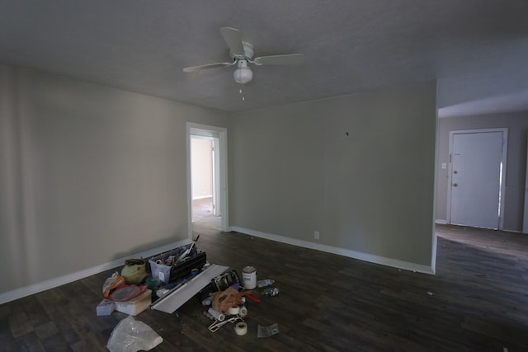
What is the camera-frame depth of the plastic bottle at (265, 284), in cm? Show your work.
Edges: (256, 285), (274, 281)
Actual size across the line of sight: about 21.8 cm
Size in pixels = sqrt((274 - 256)^2 + (285 - 281)^2) = 18 px
Focal length: about 240 px
Distance = focal length * actual size / size in pixels = 240 * 21.8 / 18 = 290.7 cm
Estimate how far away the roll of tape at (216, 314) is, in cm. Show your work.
Edges: (207, 311), (224, 319)
Actual size across the line of sight: about 17.5 cm
Size in pixels = sqrt((224 - 207)^2 + (319 - 311)^2) = 19 px
Distance = focal length * actual size / size in pixels = 240 * 17.5 / 19 = 221.1 cm
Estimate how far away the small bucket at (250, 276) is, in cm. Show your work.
Edges: (249, 265), (249, 289)
Actual size across the line of sight: about 27.4 cm
Size in pixels = 289 - 265 = 24 px
Distance = focal length * actual size / size in pixels = 240 * 27.4 / 24 = 274.0 cm
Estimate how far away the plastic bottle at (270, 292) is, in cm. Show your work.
Edges: (262, 293), (279, 291)
Actual size across the line of sight: about 18.8 cm
Size in pixels = sqrt((279 - 262)^2 + (293 - 291)^2) = 17 px
Distance = focal length * actual size / size in pixels = 240 * 18.8 / 17 = 265.4 cm
